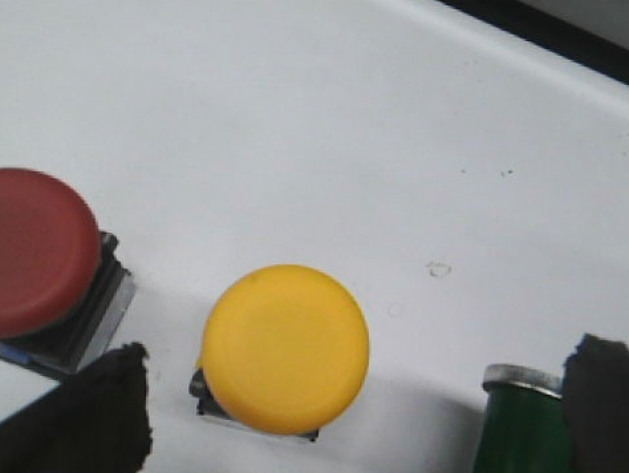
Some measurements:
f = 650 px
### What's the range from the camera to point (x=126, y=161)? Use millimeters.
Close to 240 mm.

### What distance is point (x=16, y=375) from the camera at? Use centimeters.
Maybe 21.1 cm.

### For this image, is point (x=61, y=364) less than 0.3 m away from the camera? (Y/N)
Y

